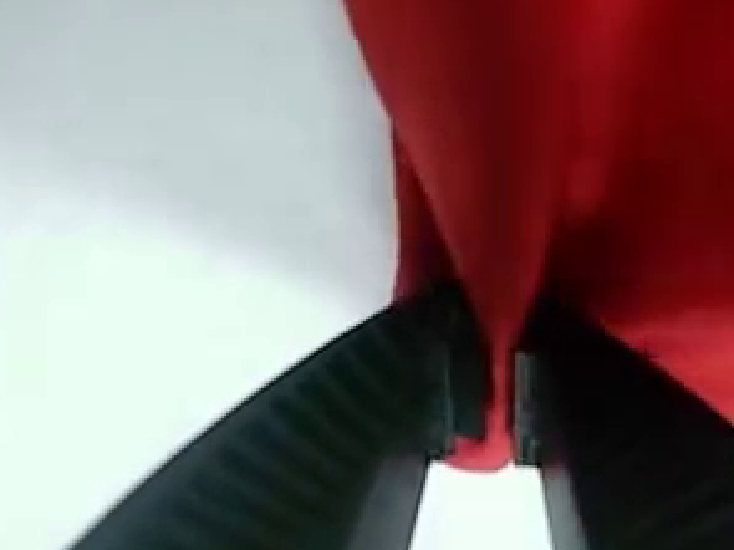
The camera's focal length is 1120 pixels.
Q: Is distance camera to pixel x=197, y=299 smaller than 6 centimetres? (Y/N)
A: N
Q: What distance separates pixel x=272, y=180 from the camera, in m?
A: The depth is 0.120 metres.
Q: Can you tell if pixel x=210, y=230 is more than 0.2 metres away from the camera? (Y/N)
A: N
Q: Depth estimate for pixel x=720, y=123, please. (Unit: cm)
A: Pixel x=720, y=123 sits about 11.1 centimetres away.
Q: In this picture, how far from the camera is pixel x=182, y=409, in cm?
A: Somewhere near 14.0 centimetres.
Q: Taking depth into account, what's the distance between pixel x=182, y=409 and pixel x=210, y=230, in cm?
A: ~2.6 centimetres
